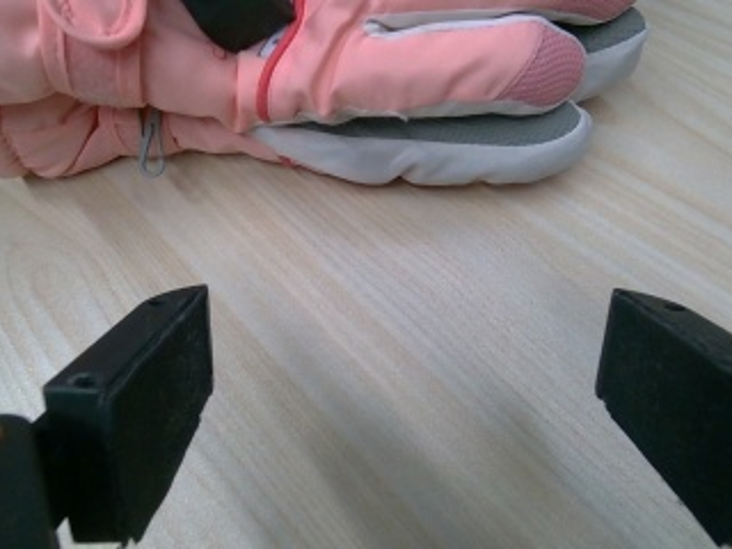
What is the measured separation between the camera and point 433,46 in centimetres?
12.9

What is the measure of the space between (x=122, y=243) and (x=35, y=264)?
28 mm

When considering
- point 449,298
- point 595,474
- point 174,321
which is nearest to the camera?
point 174,321

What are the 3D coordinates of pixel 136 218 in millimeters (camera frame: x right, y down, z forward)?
(-74, -18, 159)

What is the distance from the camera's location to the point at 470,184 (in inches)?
6.17

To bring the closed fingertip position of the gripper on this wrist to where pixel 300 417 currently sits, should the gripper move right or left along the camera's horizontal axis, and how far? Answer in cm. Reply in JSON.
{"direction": "left", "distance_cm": 2.4}

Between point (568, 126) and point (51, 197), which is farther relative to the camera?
point (51, 197)

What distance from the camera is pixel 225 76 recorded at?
14.4cm

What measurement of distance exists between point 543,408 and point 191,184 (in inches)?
4.97

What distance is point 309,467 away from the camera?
0.404ft

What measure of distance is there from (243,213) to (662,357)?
120mm

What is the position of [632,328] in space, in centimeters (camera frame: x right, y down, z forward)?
(4.6, 0.9, 8.6)

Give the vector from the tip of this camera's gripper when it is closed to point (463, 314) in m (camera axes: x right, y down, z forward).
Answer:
(0.020, 0.005, 0.026)

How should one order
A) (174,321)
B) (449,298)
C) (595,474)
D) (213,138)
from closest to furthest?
(174,321) < (595,474) < (449,298) < (213,138)

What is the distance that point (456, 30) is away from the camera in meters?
0.129

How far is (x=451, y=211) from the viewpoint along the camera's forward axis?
15.3 centimetres

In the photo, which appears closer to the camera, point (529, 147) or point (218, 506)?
point (218, 506)

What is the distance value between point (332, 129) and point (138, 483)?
4.51 inches

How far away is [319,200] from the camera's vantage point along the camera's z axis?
15.7cm

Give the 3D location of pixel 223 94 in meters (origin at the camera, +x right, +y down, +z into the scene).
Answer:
(-0.042, -0.053, 0.145)

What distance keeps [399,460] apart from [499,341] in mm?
41

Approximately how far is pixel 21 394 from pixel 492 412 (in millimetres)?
128

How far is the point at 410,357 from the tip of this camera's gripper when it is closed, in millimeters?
27

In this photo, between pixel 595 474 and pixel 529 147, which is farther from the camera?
pixel 529 147

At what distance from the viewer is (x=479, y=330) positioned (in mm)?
136

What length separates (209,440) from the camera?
128 mm

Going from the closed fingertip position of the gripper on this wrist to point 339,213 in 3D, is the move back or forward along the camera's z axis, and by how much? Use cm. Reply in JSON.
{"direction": "forward", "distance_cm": 4.2}
